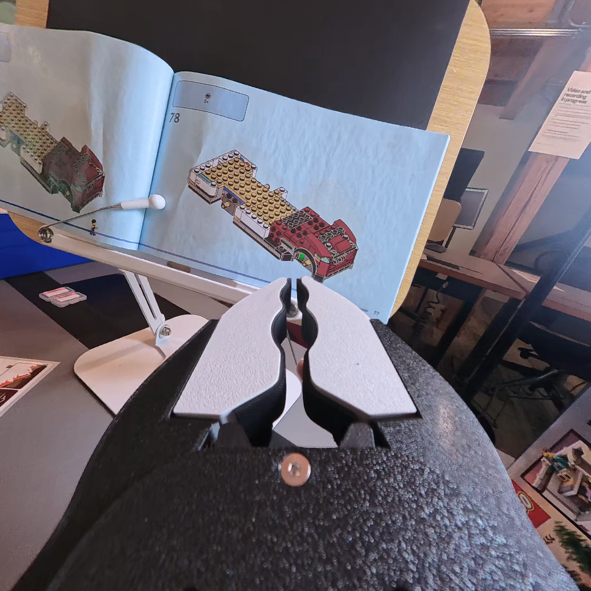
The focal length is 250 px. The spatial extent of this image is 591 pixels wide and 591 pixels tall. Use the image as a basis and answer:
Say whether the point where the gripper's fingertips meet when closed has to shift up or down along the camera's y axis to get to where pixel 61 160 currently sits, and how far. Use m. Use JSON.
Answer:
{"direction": "up", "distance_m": 0.087}

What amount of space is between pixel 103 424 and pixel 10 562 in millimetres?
90

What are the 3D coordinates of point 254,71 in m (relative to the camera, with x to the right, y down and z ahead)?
(-0.027, -0.148, 0.164)

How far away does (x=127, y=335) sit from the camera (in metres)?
0.326

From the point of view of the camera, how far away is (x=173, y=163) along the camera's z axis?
17.3 centimetres

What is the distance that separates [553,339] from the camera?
1456 millimetres

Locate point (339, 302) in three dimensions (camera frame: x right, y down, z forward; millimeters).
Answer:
(19, 3, 105)

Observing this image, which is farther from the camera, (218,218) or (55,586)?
(218,218)

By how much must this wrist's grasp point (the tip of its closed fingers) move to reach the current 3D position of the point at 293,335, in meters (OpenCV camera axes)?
(-0.004, 0.082, 0.308)

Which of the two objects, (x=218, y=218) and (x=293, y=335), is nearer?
(x=218, y=218)

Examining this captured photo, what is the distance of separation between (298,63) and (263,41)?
27 millimetres

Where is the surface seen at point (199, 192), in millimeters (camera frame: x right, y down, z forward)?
(-66, -71, 171)

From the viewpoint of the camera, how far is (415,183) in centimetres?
16.2

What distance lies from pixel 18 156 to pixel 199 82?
151mm

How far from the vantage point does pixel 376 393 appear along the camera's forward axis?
0.068m

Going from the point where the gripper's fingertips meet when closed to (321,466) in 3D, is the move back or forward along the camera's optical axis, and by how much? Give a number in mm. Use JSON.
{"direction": "back", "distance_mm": 94}

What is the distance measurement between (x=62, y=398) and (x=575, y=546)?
456 millimetres

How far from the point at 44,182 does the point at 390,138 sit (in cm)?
24.9

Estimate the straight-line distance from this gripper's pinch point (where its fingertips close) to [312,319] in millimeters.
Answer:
51

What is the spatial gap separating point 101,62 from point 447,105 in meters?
0.222

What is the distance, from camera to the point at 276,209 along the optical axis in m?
0.170

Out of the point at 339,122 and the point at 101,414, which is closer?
the point at 339,122

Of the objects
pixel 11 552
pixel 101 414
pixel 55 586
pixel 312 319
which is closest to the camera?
pixel 55 586

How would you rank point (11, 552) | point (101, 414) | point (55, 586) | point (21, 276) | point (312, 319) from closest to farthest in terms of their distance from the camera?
point (55, 586) → point (312, 319) → point (11, 552) → point (101, 414) → point (21, 276)

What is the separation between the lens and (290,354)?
0.373 m

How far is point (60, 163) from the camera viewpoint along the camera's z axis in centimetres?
17.6

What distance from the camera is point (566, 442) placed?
0.653 ft
